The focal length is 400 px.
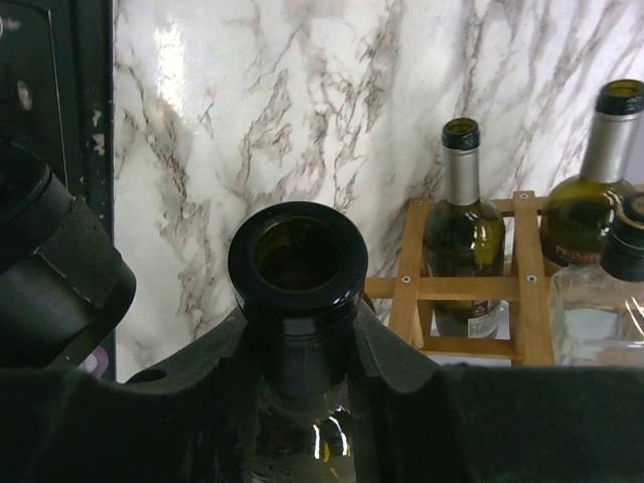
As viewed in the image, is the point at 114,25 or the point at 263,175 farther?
the point at 263,175

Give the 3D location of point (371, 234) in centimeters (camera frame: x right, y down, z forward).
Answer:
(5.2, -1.0, 43.8)

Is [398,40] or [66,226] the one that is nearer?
[66,226]

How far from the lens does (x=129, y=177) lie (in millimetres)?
276

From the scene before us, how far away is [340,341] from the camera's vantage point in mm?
109

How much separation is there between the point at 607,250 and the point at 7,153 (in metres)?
0.330

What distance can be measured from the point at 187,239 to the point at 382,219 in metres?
0.208

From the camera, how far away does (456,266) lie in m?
0.369

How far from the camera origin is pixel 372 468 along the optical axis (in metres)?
0.068

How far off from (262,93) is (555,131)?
416 millimetres

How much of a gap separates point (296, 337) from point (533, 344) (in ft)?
0.843

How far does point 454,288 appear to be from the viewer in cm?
35.1

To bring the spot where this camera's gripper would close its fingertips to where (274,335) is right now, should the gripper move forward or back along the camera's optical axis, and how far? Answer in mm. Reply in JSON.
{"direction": "back", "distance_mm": 49}

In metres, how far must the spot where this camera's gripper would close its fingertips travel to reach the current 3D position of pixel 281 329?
0.052

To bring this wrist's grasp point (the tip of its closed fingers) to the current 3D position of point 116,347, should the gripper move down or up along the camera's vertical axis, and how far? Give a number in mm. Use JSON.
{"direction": "down", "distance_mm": 71}

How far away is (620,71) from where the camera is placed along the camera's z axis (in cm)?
51.8

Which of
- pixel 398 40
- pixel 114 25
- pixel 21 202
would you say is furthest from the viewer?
pixel 398 40

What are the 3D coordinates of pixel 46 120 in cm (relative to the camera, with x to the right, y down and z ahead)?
(-16.6, -7.4, 23.2)

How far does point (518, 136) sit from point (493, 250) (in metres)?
0.196

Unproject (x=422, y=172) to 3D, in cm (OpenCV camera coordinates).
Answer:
(10.5, -7.7, 42.5)

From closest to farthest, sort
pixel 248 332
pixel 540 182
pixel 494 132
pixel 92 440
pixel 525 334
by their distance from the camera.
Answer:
pixel 92 440
pixel 248 332
pixel 525 334
pixel 494 132
pixel 540 182

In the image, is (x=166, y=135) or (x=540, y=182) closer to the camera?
(x=166, y=135)

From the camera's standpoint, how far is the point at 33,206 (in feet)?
0.458

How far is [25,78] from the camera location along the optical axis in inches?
8.53

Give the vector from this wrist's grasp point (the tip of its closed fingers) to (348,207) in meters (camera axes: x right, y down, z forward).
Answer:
(0.030, -0.056, 0.250)

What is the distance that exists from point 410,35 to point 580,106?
0.320 metres

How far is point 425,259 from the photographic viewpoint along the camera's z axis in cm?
38.5
